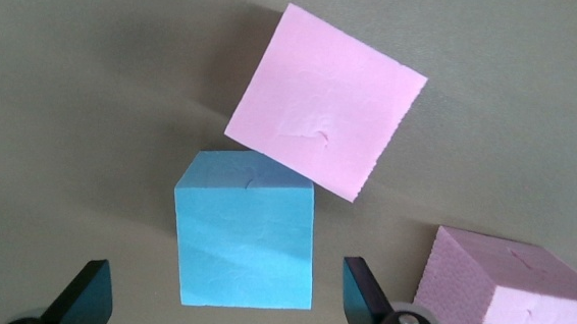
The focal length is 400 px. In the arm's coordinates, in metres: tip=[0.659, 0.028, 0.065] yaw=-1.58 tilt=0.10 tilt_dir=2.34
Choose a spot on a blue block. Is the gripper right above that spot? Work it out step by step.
Blue block: pixel (245, 207)
Going straight down, the gripper lands at: (230, 249)
Gap right in the picture ~ 0.007 m
Gap up in the picture ~ 0.019 m
Picture right, in the arm's axes = (cos(yaw), sin(yaw)) = (cos(-1.58), sin(-1.58)) = (-0.009, -1.000)
Picture up, in the arm's axes = (-sin(yaw), cos(yaw)) = (1.000, -0.009)
Move = gap right * picture right + gap up * picture up = 0.007 * (-0.009, -1.000) + 0.019 * (1.000, -0.009) = (0.019, -0.007) m
New position = tip + move = (0.659, 0.028) + (0.019, -0.007) = (0.678, 0.021) m
Distance to move = sqrt(0.019**2 + (-0.007)**2) = 0.02025 m
Lined up (within 0.02 m)? 0.02025 >= 0.02, so no
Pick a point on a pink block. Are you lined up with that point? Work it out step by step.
Pink block: pixel (326, 100)
Going straight down, the gripper lands at: (230, 249)
Gap right in the picture ~ 0.041 m
Gap up in the picture ~ 0.067 m
Picture right, in the arm's axes = (cos(yaw), sin(yaw)) = (cos(-1.58), sin(-1.58)) = (-0.009, -1.000)
Picture up, in the arm's axes = (-sin(yaw), cos(yaw)) = (1.000, -0.009)
Move = gap right * picture right + gap up * picture up = 0.041 * (-0.009, -1.000) + 0.067 * (1.000, -0.009) = (0.067, -0.042) m
New position = tip + move = (0.659, 0.028) + (0.067, -0.042) = (0.726, -0.014) m
Distance to move = sqrt(0.067**2 + (-0.042)**2) = 0.079 m
Lined up (within 0.02 m)? 0.079 >= 0.02, so no
